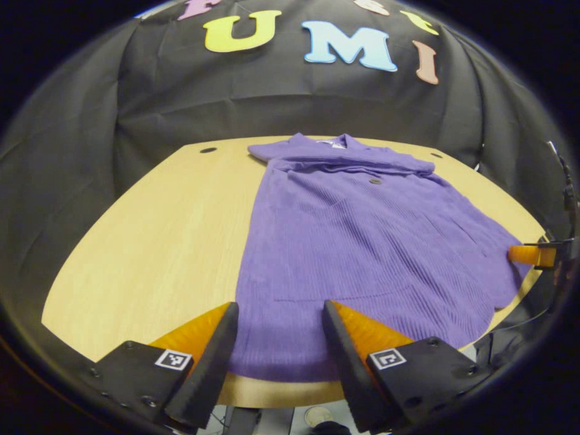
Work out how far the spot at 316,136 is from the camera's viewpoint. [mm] Approximately 754 mm
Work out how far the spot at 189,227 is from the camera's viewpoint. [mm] Approximately 269 mm
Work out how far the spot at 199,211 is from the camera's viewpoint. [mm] Approximately 303 mm
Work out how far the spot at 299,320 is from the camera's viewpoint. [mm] Approximately 146 mm
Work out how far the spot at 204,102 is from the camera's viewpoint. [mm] Approximately 661 mm
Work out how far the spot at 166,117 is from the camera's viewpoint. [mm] Approximately 683 mm
